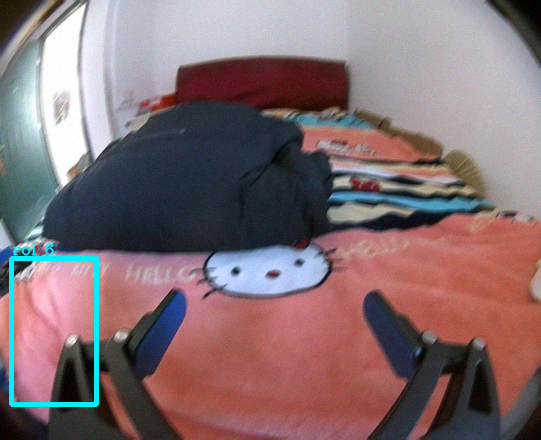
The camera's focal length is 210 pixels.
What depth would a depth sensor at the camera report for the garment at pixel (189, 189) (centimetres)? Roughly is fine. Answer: About 22 centimetres from the camera.
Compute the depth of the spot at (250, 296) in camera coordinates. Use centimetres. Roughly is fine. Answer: I'd estimate 20 centimetres.
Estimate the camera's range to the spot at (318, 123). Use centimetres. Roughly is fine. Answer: 112 centimetres, roughly.
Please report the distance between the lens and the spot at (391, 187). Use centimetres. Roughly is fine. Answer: I'd estimate 46 centimetres.
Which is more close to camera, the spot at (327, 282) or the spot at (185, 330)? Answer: Going with the spot at (185, 330).
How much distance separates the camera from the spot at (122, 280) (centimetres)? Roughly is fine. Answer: It's 22 centimetres away.
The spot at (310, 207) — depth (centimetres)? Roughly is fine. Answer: 23 centimetres or so.
